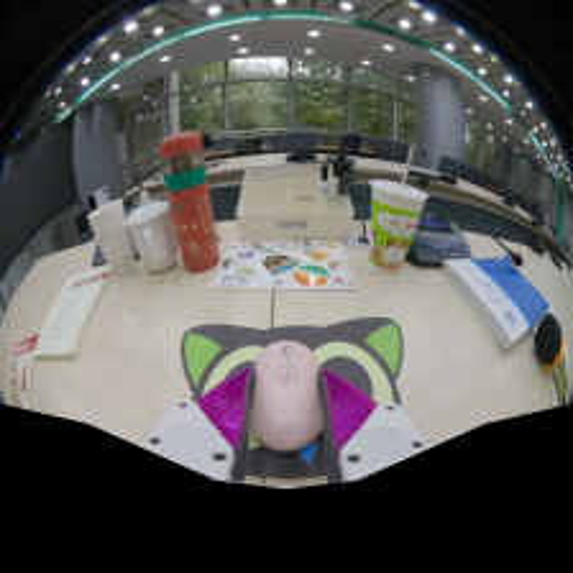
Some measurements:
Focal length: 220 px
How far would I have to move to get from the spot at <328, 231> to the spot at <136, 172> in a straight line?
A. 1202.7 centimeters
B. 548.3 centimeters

B

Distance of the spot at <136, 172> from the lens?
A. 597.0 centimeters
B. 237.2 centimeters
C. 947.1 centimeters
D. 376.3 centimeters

D

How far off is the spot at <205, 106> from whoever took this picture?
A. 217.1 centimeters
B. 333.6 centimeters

B

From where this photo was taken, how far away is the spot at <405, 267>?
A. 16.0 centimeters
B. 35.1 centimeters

B

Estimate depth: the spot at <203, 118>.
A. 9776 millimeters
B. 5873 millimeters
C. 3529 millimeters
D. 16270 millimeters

C

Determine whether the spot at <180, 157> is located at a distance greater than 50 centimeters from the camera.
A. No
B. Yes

A

